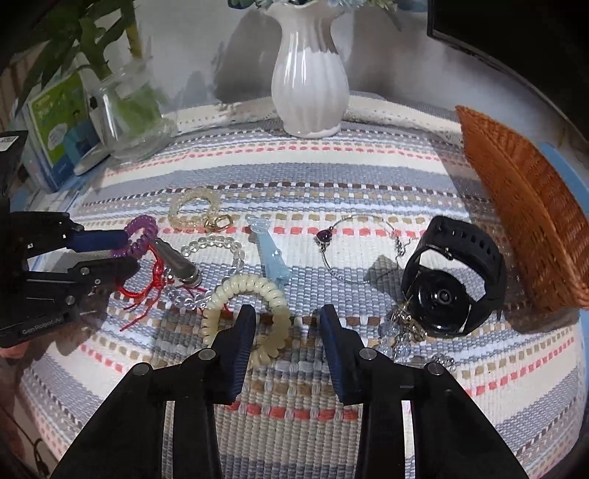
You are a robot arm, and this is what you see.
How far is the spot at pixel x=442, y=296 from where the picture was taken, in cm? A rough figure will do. 11 centimeters.
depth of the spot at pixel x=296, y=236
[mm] 164 millimeters.
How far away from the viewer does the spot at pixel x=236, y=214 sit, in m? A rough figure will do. 0.18 meters.
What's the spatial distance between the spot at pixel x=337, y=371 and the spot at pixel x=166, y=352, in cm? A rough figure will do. 11 centimeters.
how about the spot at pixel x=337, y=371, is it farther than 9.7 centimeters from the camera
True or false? False.
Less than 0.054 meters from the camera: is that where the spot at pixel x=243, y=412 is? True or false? False.
